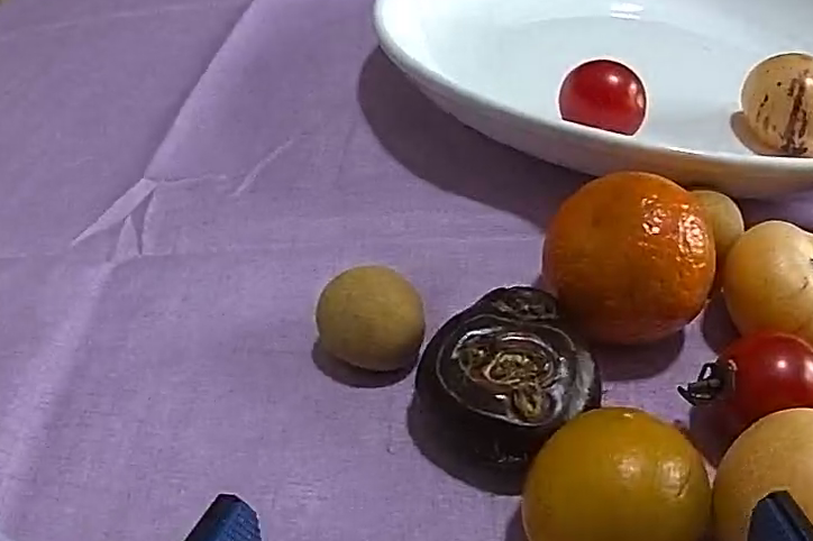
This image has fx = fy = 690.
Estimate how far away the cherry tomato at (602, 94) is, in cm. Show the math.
Physical size ≈ 3.1 cm
Edges: (560, 85), (647, 104)
Apparent size = √((647 - 560)² + (104 - 85)²) = 89 px
Depth = focal length · physical size / apparent size = 690 · 3.1 / 89 = 24.0 cm
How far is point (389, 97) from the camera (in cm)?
28.6
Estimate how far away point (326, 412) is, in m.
0.171
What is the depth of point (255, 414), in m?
0.169
